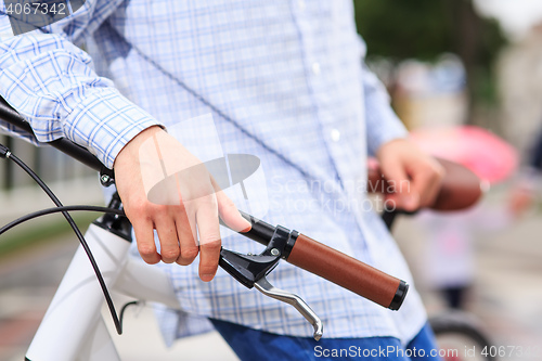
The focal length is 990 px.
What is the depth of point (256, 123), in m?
1.231
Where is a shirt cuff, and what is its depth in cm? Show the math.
Location: (106, 124)
Opposite edges: (64, 130), (154, 118)
Size in the image = √((154 - 64)² + (130 - 118)²) = 91 px
True size ≈ 9.6 cm
Distance = focal length × true size / size in the image = 990 × 9.6 / 91 = 104.4 cm
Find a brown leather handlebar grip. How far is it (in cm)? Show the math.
Location: (348, 272)
Opposite edges: (293, 247), (403, 298)
Size in the image = √((403 - 293)² + (298 - 247)²) = 121 px
True size ≈ 12.8 cm
Distance = focal length × true size / size in the image = 990 × 12.8 / 121 = 104.7 cm
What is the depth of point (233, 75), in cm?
123.1
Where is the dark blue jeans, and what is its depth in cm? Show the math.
Location: (324, 348)
Opposite edges: (227, 342), (437, 350)
Size in the image = √((437 - 227)² + (350 - 342)²) = 210 px
True size ≈ 26.0 cm
Distance = focal length × true size / size in the image = 990 × 26.0 / 210 = 122.6 cm
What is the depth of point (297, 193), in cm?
123.4
